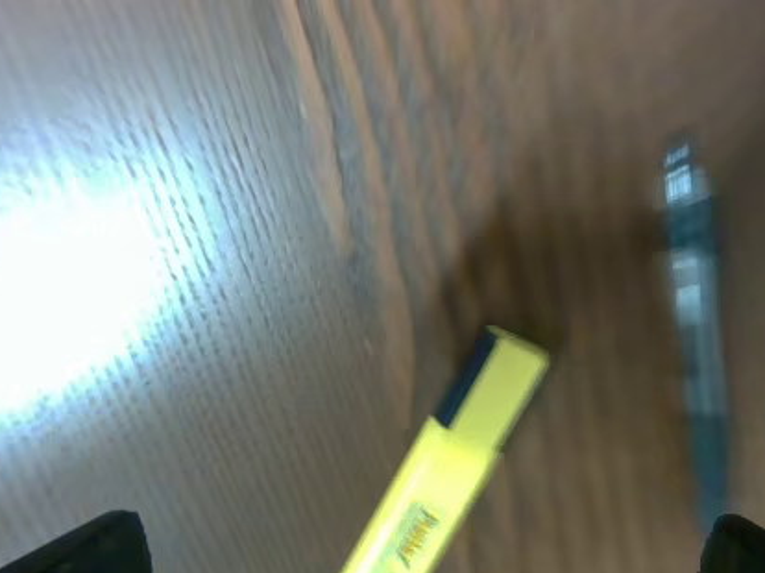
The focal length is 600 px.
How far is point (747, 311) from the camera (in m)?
0.195
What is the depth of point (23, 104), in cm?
16.9
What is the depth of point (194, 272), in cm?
18.4
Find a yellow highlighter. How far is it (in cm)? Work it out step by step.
Pixel: (455, 453)
Edge pixels: (403, 464), (472, 503)
Span in the image = √((472 − 403)² + (503 − 464)²) = 79 px
Real span ≈ 2.6 cm
Distance = focal length × real span / span in the image = 600 × 2.6 / 79 = 19.7 cm
